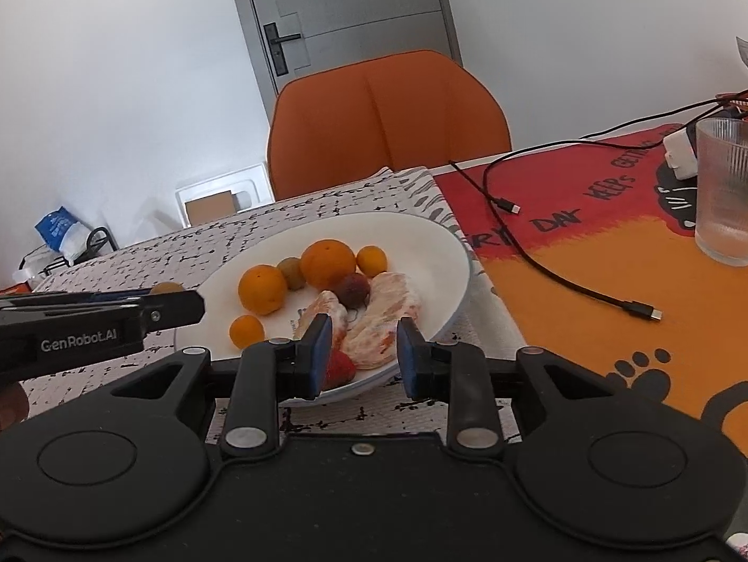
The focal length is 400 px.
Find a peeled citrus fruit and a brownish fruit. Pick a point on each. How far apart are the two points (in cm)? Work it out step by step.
Peeled citrus fruit: at (262, 289), depth ≈ 28.5 cm
Brownish fruit: at (352, 292), depth ≈ 26.9 cm
Gap in the image plane ≈ 6.8 cm
Depth gap = 28.5 − 26.9 = 1.6 cm
Distance = √(gap in the image plane² + depth gap²) = √(6.8² + 1.6²) = 7.0 cm
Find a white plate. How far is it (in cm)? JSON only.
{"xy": [420, 249], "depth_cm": 29.3}
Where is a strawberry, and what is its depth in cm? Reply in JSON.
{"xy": [341, 370], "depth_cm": 20.3}
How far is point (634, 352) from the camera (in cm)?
18.5
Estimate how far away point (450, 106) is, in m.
0.764
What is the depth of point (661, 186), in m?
0.339
